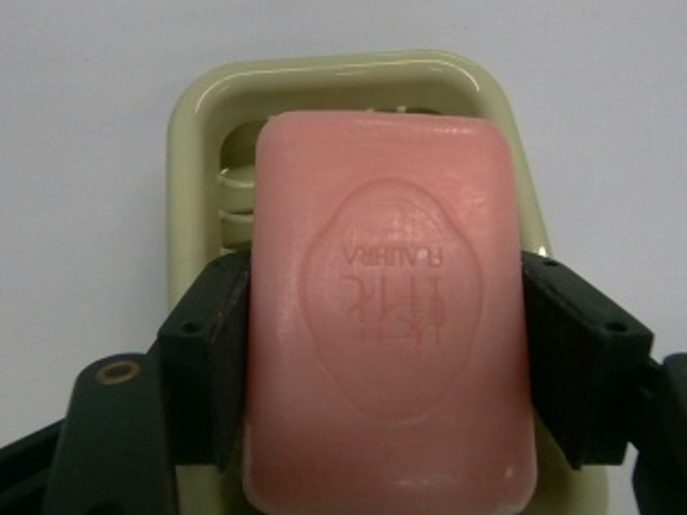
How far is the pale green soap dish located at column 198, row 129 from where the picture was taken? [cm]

11.2 cm

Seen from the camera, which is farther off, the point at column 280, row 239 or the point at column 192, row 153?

the point at column 192, row 153

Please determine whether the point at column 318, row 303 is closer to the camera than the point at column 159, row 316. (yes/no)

yes

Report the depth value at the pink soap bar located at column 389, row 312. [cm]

8.0 cm

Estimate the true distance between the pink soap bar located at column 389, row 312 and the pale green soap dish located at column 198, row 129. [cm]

6.7 cm

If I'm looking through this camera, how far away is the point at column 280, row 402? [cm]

7.7 cm

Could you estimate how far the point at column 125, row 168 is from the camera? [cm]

14.1 cm

